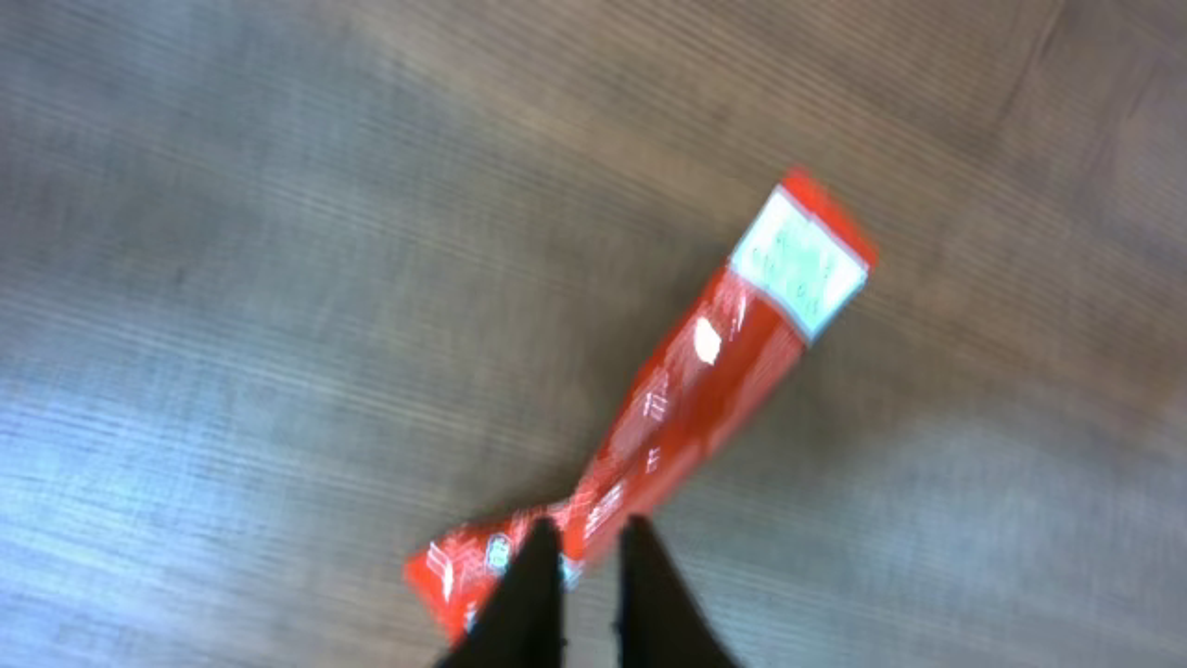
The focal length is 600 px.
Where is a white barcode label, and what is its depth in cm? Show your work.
Pixel: (798, 262)
Endpoints: (754, 224), (841, 307)
Apparent span = √((841 - 754)² + (307 - 224)²) = 120 px
Physical span ≈ 3.2 cm
Distance = focal length · physical span / apparent span = 600 · 3.2 / 120 = 16.0 cm
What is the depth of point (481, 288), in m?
0.15
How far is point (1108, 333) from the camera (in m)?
0.19
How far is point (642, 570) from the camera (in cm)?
7.4
